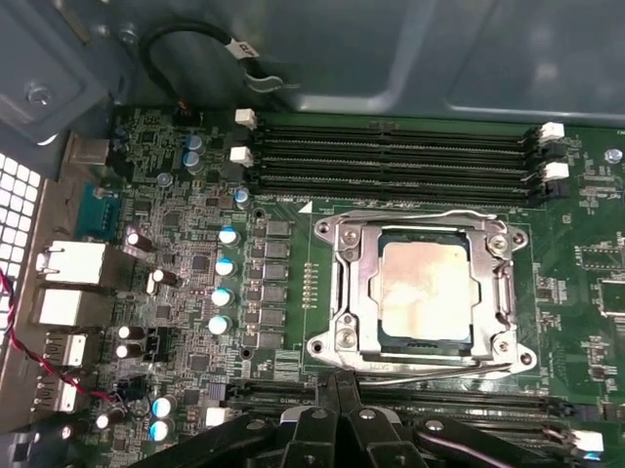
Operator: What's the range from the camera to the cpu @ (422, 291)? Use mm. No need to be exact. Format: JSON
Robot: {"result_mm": 173}
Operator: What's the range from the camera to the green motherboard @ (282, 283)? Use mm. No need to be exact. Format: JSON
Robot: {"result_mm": 182}
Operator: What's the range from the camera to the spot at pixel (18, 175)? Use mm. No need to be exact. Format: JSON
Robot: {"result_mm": 144}
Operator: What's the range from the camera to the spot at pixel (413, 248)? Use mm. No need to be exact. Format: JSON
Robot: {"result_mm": 178}
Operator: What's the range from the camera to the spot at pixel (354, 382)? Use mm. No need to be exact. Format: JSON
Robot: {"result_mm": 142}
